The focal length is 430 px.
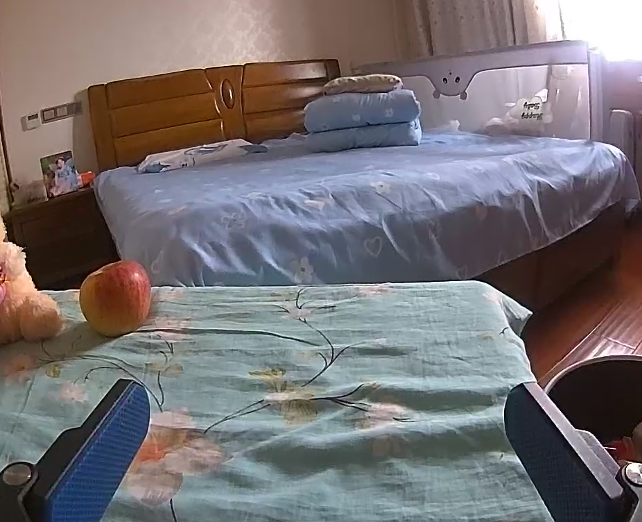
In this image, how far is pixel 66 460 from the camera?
0.231 feet

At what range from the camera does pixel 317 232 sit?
0.708 m

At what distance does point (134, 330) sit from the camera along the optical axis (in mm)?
464

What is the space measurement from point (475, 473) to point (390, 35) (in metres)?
3.560

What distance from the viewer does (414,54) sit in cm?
310.5

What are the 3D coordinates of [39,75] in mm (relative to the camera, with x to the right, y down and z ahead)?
(-1671, -1095, 1951)

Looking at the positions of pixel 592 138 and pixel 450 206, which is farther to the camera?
pixel 592 138

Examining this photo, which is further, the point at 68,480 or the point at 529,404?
the point at 529,404

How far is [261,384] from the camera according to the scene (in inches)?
13.75

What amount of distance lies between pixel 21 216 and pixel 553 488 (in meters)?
2.384

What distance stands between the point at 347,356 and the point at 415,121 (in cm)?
172.8

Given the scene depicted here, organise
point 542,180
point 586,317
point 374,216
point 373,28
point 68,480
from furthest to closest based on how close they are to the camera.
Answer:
point 373,28, point 586,317, point 542,180, point 374,216, point 68,480

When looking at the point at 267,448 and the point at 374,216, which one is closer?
the point at 267,448

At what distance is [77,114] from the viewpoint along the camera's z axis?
7.030 ft

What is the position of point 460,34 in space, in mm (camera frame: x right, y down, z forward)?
(1020, -1654, 2694)

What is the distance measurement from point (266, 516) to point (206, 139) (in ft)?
8.404

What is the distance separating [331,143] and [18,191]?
71.30 inches

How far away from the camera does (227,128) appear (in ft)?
8.454

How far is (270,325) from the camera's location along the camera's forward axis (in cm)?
44.3

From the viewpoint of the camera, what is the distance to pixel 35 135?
6.639 feet

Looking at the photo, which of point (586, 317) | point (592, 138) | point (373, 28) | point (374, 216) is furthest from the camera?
point (373, 28)

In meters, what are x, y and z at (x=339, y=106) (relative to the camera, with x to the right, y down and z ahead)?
(0.081, -0.683, 1.811)

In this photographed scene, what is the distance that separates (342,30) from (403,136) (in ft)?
5.389
